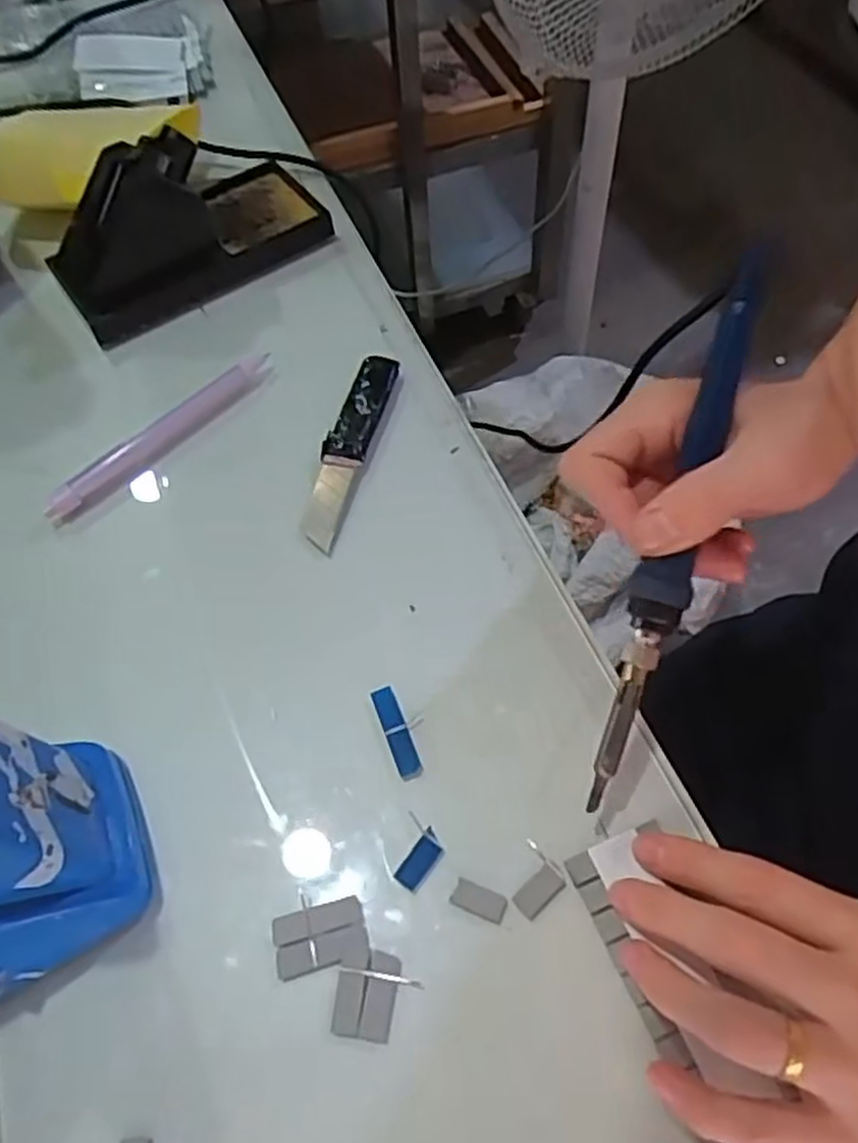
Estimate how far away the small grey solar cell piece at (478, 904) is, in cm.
28.5
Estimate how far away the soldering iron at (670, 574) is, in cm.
28.3
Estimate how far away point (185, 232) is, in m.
0.421
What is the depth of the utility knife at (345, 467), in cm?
39.5
